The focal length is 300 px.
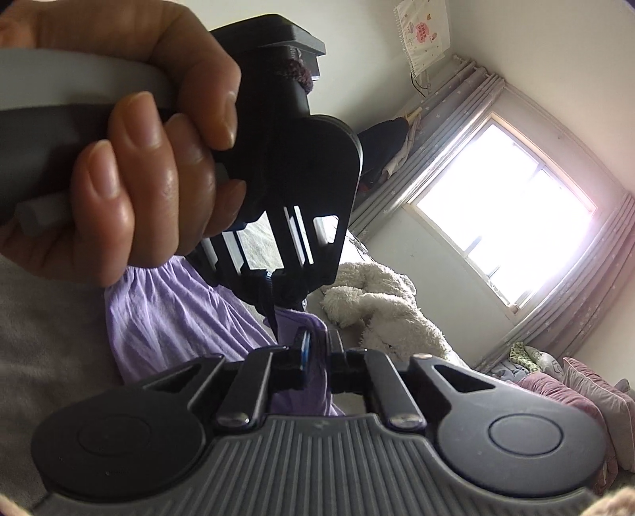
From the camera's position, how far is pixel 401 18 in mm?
1426

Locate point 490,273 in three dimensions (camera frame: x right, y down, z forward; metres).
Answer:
(1.495, 0.086, 2.274)

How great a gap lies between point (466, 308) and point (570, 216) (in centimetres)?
139.0

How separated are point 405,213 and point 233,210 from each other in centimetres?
253.2

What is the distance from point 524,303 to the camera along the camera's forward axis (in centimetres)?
201.6

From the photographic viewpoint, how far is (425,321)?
0.380m

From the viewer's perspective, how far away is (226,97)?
0.071m

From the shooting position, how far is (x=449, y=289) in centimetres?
224.9

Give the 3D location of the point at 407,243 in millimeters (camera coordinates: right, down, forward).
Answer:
(751, -170, 2438)

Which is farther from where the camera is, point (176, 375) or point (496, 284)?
point (496, 284)

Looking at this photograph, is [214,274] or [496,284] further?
[496,284]

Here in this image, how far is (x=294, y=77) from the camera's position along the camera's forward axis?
0.337ft

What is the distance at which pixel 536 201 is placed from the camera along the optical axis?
211.2 centimetres

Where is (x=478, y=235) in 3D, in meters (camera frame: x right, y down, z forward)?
(1.394, -0.251, 2.321)

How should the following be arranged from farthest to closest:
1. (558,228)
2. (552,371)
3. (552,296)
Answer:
1. (558,228)
2. (552,296)
3. (552,371)

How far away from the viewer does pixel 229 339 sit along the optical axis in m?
0.203

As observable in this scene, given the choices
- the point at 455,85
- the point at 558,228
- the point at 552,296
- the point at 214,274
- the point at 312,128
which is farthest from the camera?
the point at 455,85

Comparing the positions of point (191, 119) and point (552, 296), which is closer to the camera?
point (191, 119)

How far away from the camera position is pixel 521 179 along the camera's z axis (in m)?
2.180

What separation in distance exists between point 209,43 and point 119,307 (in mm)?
147

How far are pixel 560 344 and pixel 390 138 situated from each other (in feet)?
7.370

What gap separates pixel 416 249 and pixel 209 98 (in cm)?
248.8

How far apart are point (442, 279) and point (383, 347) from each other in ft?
6.970
